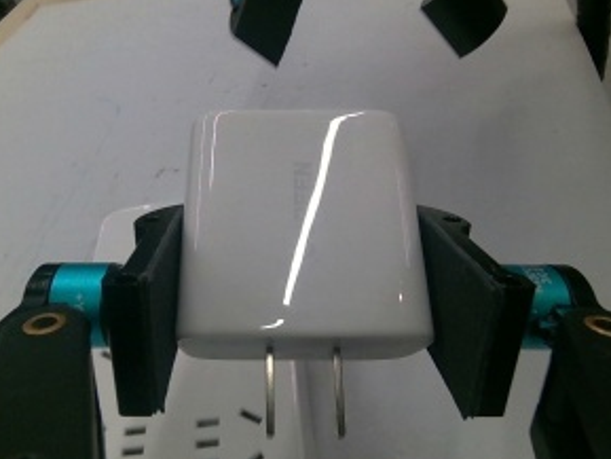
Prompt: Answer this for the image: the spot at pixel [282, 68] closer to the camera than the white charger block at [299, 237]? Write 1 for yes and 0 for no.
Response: 0

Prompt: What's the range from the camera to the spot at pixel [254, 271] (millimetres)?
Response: 87mm.

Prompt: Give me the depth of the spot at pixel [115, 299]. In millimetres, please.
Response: 69mm.

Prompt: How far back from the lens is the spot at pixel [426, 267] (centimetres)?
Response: 9.3cm.

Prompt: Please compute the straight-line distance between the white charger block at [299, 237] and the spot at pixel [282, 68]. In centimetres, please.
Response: 26.4cm.

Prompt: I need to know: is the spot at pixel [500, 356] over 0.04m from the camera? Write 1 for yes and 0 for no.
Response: 1

